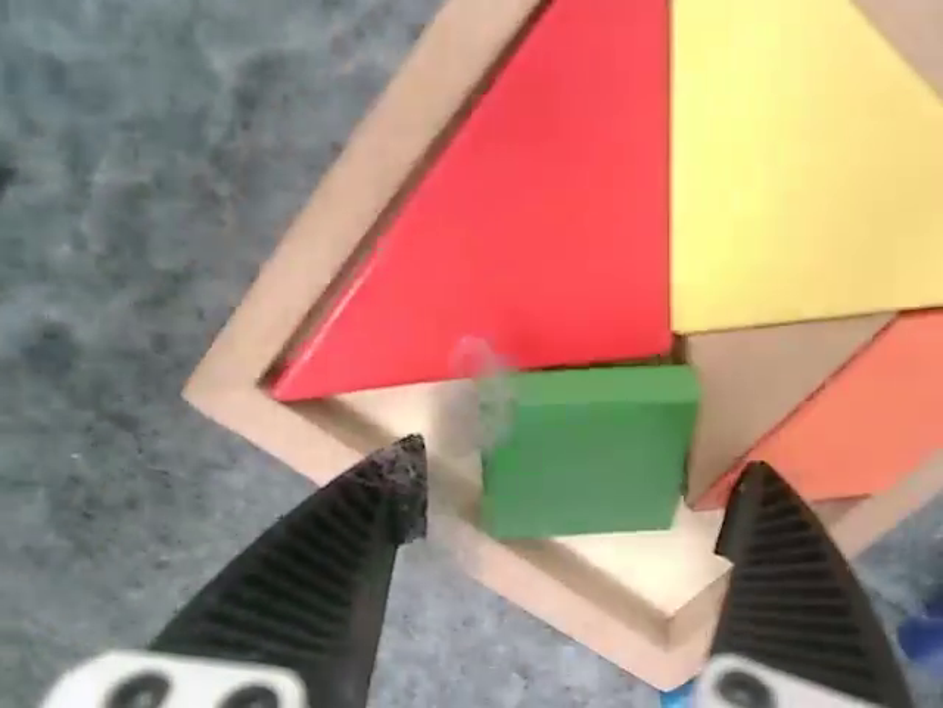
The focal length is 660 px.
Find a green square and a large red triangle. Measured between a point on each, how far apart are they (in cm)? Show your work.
Green square: at (591, 456), depth ~ 11.7 cm
Large red triangle: at (525, 247), depth ~ 10.8 cm
Offset across the image ~ 3.7 cm
Depth offset = 11.7 - 10.8 = 0.9 cm
Straight-line distance = sqrt(offset across the image**2 + depth offset**2) = sqrt(3.7**2 + 0.9**2) = 3.8 cm
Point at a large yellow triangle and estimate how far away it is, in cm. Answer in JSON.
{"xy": [806, 161], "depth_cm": 10.1}
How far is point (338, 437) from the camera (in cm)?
12.4
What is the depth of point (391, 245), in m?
0.108
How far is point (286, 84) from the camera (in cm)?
10.6
